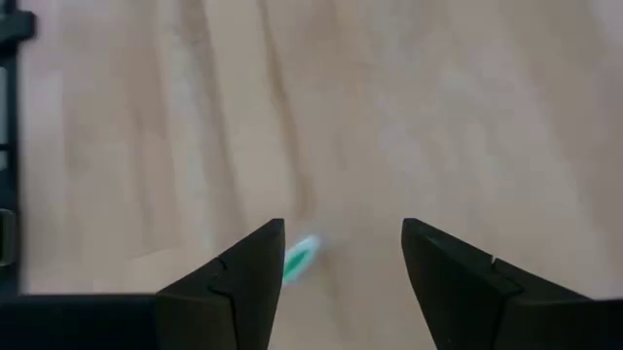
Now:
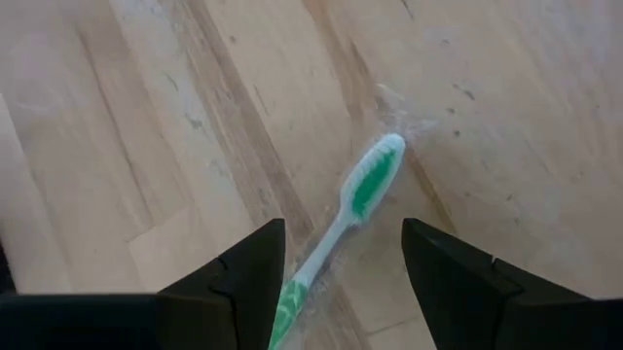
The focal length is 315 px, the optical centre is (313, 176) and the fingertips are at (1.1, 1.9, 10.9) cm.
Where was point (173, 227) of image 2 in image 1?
[166, 256]
